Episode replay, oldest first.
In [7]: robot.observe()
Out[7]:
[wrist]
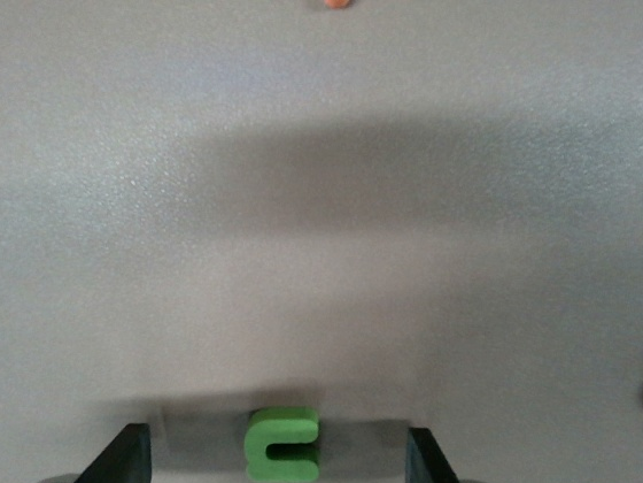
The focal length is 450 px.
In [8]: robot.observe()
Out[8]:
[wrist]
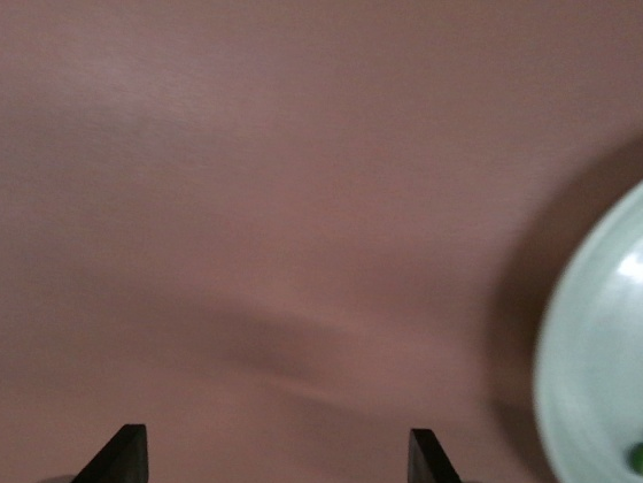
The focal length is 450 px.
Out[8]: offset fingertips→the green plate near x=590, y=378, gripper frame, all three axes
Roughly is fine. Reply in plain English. Head 14cm right, 1cm up and 4cm forward.
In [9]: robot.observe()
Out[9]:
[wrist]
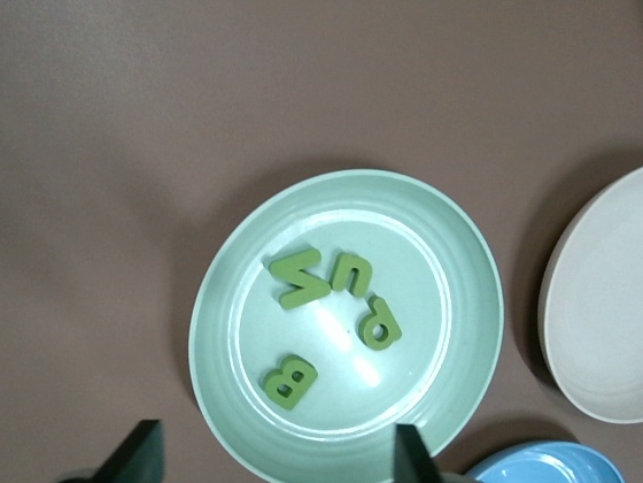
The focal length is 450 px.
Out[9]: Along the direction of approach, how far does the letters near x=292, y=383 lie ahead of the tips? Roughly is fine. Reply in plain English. 11cm in the pointing direction.
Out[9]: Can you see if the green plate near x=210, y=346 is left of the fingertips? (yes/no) yes
